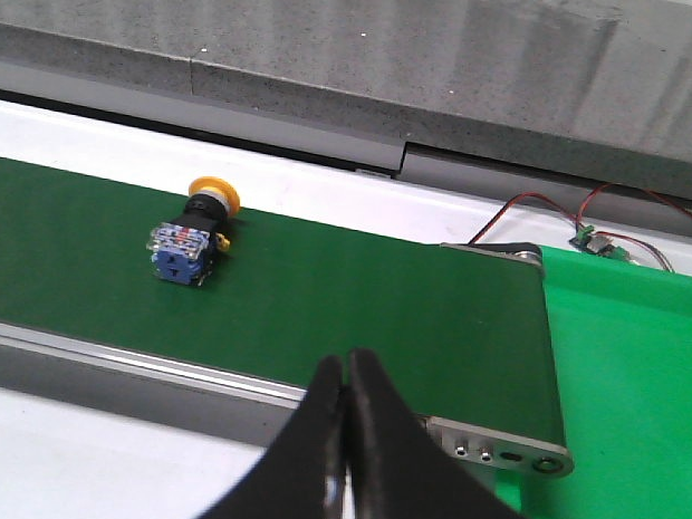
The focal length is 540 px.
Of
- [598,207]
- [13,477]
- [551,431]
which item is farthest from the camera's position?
[598,207]

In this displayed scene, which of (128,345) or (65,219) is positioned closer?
(128,345)

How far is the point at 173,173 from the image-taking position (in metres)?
0.557

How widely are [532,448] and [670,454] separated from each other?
5.63 inches

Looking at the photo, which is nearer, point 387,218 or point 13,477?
point 13,477

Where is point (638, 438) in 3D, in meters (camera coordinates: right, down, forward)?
(0.202, 0.123, 0.381)

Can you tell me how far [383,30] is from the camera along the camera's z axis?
0.654m

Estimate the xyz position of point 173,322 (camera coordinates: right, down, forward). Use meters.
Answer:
(-0.106, 0.038, 0.339)

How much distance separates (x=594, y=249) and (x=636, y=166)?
3.38 inches

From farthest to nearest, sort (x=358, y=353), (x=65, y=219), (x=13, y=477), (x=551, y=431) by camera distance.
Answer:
1. (x=65, y=219)
2. (x=13, y=477)
3. (x=551, y=431)
4. (x=358, y=353)

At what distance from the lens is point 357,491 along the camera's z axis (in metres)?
0.092

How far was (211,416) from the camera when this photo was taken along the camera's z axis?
1.134 feet

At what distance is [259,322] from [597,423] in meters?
0.247

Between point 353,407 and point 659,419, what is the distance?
0.386 m

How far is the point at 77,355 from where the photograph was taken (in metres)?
0.331

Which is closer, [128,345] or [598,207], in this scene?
[128,345]

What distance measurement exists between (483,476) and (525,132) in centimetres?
32.0

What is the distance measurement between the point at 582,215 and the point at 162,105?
45.3 cm

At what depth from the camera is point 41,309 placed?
33.5 centimetres

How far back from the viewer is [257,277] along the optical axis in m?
0.374

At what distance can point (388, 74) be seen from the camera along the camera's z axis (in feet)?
1.851

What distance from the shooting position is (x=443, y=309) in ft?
1.207

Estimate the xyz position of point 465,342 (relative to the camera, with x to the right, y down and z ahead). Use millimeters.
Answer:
(76, 52, 349)
